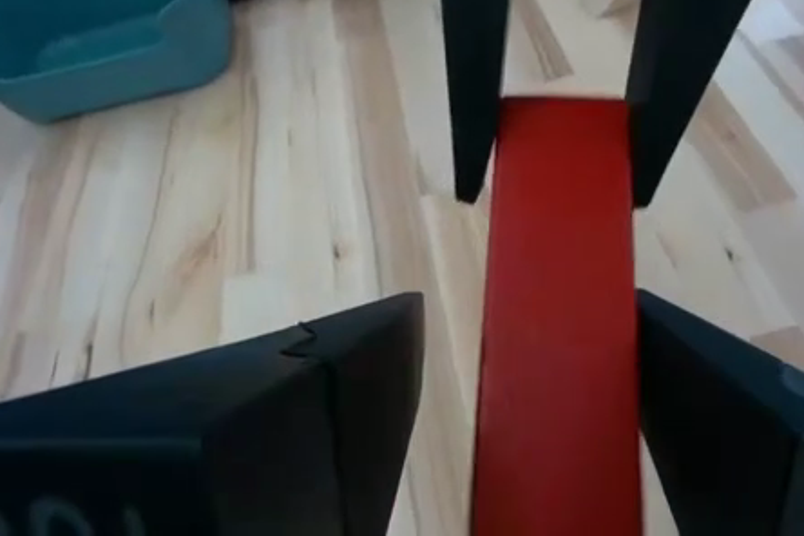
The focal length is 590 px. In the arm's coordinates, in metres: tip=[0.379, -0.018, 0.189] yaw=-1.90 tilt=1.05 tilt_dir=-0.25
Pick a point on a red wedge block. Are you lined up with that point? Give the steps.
Red wedge block: pixel (558, 473)
Where the gripper would land, going straight down: (519, 318)
Error right in the image ≈ 0.005 m
Error up in the image ≈ -0.030 m
Image right, in the arm's axes = (cos(yaw), sin(yaw)) = (cos(-1.90), sin(-1.90)) = (-0.323, -0.946)
Image up, in the arm's axes = (-sin(yaw), cos(yaw)) = (0.946, -0.323)
Move = error right · image right + error up · image up = 0.005 · (-0.323, -0.946) + (-0.030) · (0.946, -0.323) = (-0.030, 0.005) m
New position = tip + move = (0.379, -0.018) + (-0.030, 0.005) = (0.349, -0.013) m
Distance to move = √((-0.030)² + 0.005²) = 0.030 m
Lined up (within 0.02 m)? 0.030 ≥ 0.02, so no
